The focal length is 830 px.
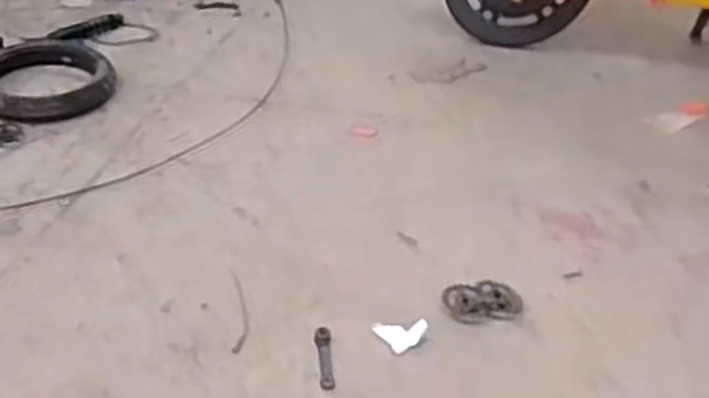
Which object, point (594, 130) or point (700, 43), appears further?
point (700, 43)

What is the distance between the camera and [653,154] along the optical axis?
6.717 feet

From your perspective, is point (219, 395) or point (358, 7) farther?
point (358, 7)

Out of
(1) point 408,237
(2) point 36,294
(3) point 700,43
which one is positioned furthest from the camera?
(3) point 700,43

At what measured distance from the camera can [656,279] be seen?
164.3 centimetres

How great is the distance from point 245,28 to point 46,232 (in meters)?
1.047

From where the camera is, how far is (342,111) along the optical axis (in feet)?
6.787

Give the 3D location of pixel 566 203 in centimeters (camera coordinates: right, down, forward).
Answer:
(42.2, 1.2, 186.7)

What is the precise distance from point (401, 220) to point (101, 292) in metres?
0.627

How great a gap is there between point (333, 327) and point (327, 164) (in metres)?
0.533

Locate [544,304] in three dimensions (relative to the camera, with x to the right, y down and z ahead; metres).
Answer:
(0.321, 0.188, 1.561)

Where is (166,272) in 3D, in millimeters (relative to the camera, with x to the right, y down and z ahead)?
(-342, 134, 1490)

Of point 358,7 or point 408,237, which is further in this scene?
point 358,7

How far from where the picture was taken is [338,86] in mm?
2160

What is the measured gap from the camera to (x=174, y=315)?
1.407 m

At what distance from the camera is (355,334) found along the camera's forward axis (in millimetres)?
1432

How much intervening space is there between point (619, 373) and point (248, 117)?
0.983 m

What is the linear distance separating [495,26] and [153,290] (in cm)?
133.8

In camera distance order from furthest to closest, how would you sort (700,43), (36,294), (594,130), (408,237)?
(700,43), (594,130), (408,237), (36,294)

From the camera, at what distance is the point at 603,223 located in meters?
1.810

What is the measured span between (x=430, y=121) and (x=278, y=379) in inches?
36.54

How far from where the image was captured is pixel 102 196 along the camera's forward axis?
168.0cm

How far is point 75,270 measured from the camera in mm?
1481
